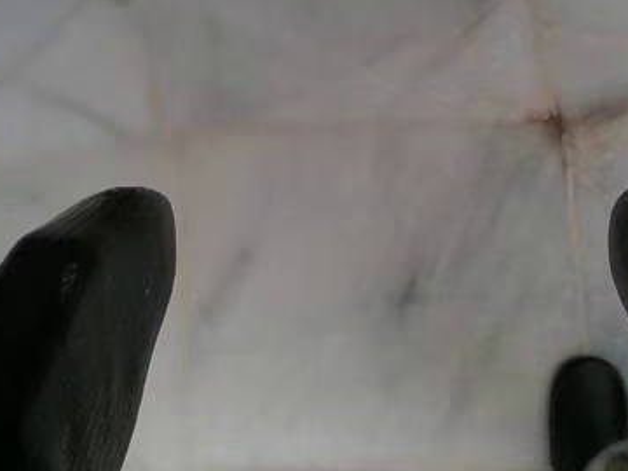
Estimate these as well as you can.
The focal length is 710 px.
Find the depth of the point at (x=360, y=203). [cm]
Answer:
68.6 centimeters, roughly.
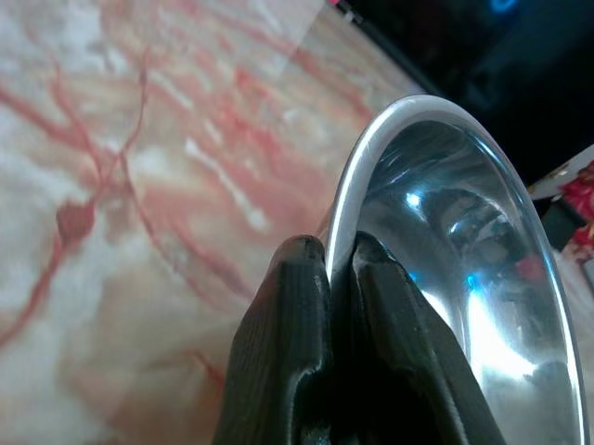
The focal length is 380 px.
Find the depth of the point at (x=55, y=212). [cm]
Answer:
15.5 centimeters, roughly.
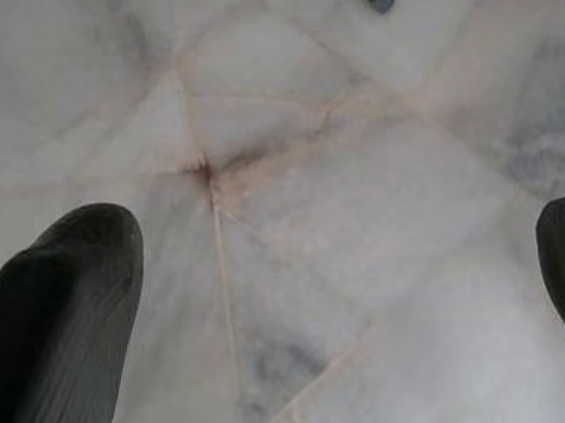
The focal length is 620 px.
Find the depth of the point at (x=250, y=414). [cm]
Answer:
65.7 centimeters, roughly.
